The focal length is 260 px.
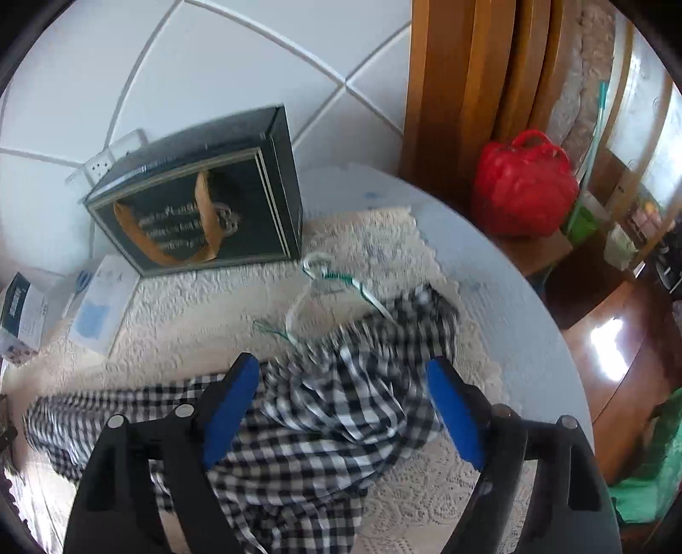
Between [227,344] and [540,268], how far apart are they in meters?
0.712

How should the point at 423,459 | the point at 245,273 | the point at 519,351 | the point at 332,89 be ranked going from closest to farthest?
the point at 423,459 < the point at 519,351 < the point at 245,273 < the point at 332,89

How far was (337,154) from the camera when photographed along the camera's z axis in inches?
21.46

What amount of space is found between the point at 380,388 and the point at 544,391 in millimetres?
203

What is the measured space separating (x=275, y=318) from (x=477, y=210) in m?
0.517

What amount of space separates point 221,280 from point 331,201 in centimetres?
19.5

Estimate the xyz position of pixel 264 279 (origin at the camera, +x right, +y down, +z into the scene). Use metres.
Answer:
(-0.093, -0.011, 0.309)

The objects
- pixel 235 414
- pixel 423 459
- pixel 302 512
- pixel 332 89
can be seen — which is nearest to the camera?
pixel 235 414

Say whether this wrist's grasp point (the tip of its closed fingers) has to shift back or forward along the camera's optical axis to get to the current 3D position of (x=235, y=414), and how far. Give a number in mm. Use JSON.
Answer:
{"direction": "back", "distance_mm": 46}

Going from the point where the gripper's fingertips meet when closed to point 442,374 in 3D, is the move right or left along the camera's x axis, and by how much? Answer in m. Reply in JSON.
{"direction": "right", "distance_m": 0.040}

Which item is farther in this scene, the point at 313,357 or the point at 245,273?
the point at 245,273

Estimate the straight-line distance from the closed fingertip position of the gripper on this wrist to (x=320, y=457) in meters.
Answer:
0.124

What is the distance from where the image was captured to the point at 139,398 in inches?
8.87

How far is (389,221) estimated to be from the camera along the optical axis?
0.352m

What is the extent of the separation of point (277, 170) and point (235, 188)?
4.3cm

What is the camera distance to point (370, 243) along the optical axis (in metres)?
0.333

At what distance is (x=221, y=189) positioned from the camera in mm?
216

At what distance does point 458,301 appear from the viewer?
11.15 inches

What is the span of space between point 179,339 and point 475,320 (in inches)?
13.65

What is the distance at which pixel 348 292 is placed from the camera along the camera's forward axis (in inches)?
11.62

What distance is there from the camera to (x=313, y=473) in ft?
0.599

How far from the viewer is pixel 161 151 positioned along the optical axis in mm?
196

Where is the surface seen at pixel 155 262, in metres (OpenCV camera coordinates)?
(-0.249, -0.036, 0.288)

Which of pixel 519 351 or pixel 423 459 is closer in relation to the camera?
pixel 423 459

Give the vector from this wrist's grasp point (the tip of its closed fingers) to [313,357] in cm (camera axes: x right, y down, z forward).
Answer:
(-2.8, 3.0, 11.8)

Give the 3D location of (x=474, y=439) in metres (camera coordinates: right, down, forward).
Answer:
(0.041, 0.046, 0.064)

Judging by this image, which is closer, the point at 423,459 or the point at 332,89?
the point at 423,459
